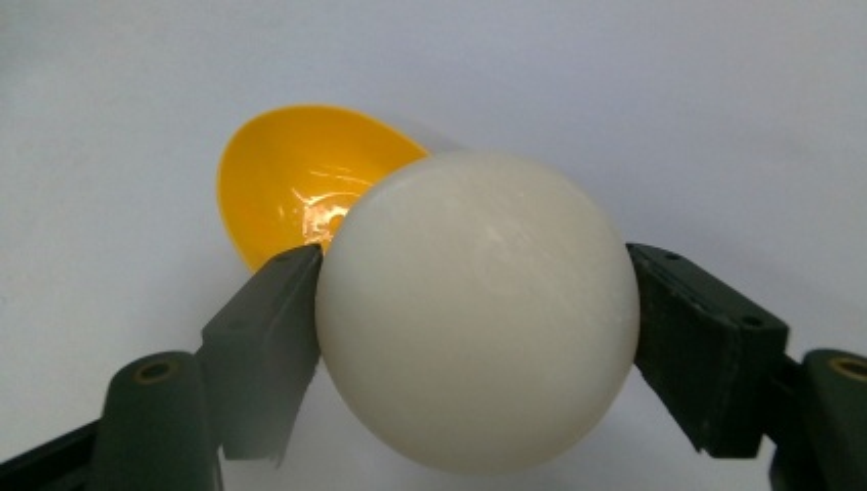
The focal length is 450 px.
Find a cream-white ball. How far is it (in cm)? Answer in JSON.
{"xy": [477, 311], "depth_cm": 7.9}
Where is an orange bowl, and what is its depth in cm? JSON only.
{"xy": [307, 179], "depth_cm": 19.5}
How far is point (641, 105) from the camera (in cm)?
22.9
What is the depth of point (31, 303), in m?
0.23
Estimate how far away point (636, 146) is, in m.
0.22
